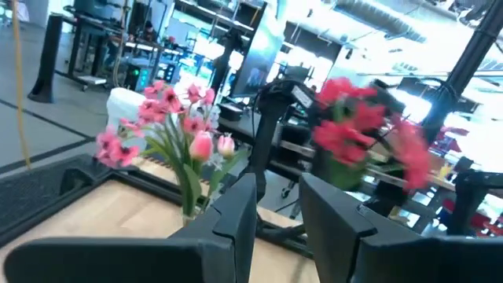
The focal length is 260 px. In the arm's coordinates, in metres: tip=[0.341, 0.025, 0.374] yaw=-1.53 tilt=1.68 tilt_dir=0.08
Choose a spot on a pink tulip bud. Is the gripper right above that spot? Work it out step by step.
Pink tulip bud: pixel (201, 146)
Where the gripper would land: below the image
Offset right in the image ≈ -0.062 m
Offset up in the image ≈ 0.240 m
Image right, in the arm's axes = (cos(yaw), sin(yaw)) = (cos(-1.53), sin(-1.53)) = (0.041, -0.999)
Image up, in the arm's axes = (-sin(yaw), cos(yaw)) = (0.999, 0.041)
Move = offset right · image right + offset up · image up = -0.062 · (0.041, -0.999) + 0.240 · (0.999, 0.041) = (0.237, 0.072) m
Goal = tip + move = (0.341, 0.025) + (0.237, 0.072) = (0.578, 0.097) m
Length of the move = √(0.237² + 0.072²) = 0.248 m
Lined up (within 0.02 m)? 0.248 ≥ 0.02, so no
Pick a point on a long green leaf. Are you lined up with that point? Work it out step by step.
Long green leaf: pixel (192, 192)
Where the gripper would land: below the image
Offset right in the image ≈ -0.056 m
Offset up in the image ≈ 0.286 m
Image right, in the arm's axes = (cos(yaw), sin(yaw)) = (cos(-1.53), sin(-1.53)) = (0.041, -0.999)
Image up, in the arm's axes = (-sin(yaw), cos(yaw)) = (0.999, 0.041)
Move = offset right · image right + offset up · image up = -0.056 · (0.041, -0.999) + 0.286 · (0.999, 0.041) = (0.283, 0.068) m
Goal = tip + move = (0.341, 0.025) + (0.283, 0.068) = (0.624, 0.093) m
Length of the move = √(0.283² + 0.068²) = 0.291 m
Lined up (within 0.02 m)? 0.291 ≥ 0.02, so no
